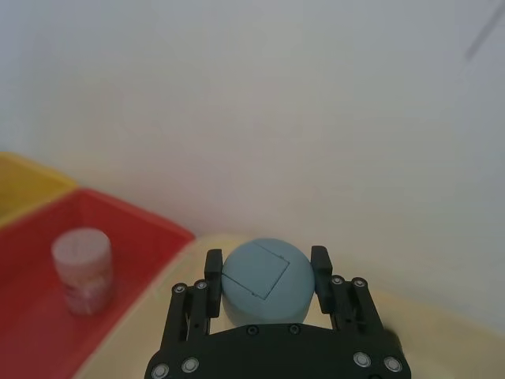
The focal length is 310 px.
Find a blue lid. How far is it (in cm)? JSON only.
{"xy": [260, 278], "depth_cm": 15.4}
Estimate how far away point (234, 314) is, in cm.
15.0
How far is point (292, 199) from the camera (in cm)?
37.7
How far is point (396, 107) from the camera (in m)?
0.288
